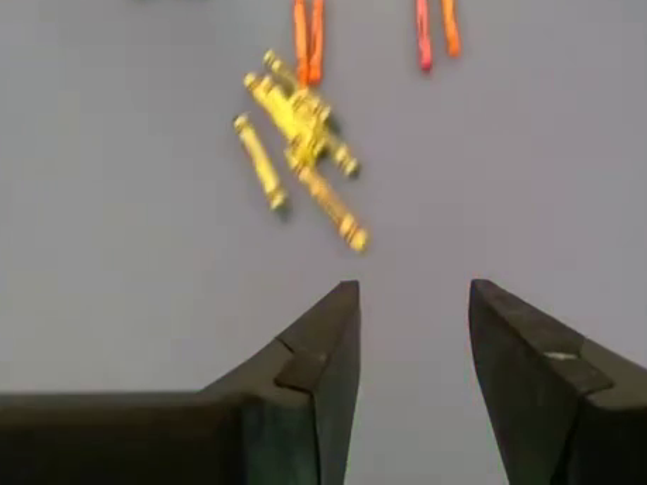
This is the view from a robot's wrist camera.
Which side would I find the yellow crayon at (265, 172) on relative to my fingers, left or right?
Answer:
Left
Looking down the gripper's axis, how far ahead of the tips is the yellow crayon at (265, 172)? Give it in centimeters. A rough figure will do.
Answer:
21 cm
